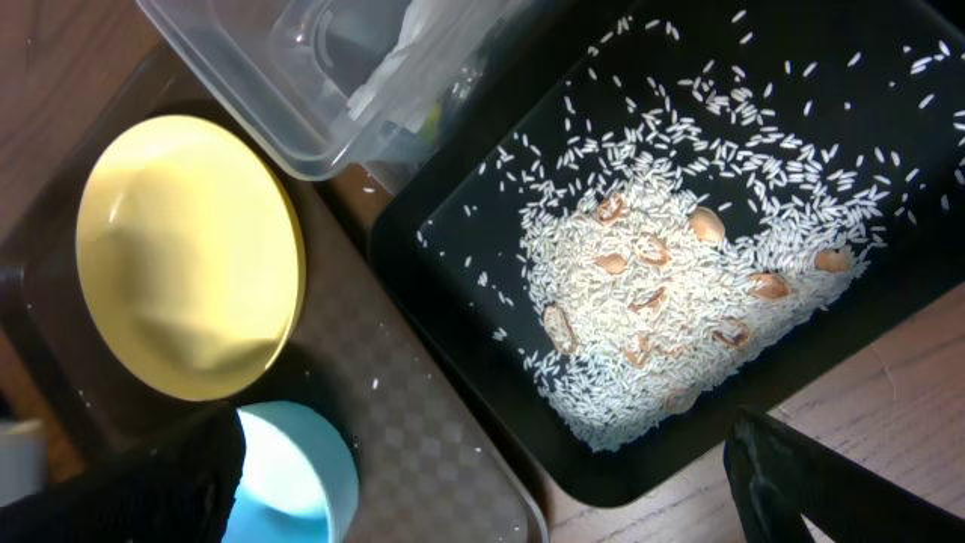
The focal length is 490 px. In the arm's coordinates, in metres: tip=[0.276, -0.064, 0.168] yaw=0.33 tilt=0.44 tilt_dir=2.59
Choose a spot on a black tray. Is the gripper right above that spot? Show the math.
Black tray: at (915, 272)
Going straight down, the gripper lands at: (574, 305)
Gap right in the picture ≈ 0.148 m
Gap up in the picture ≈ 0.022 m
Picture right, in the arm's axes = (cos(yaw), sin(yaw)) = (cos(0.33), sin(0.33)) = (0.946, 0.324)
Picture up, in the arm's axes = (-sin(yaw), cos(yaw)) = (-0.324, 0.946)
Move = gap right · picture right + gap up · picture up = 0.148 · (0.946, 0.324) + 0.022 · (-0.324, 0.946) = (0.133, 0.069) m
New position = tip + move = (0.276, -0.064) + (0.133, 0.069) = (0.409, 0.005) m
Length of the move = √(0.133² + 0.069²) = 0.150 m
Lined up (within 0.02 m)? 0.150 ≥ 0.02, so no
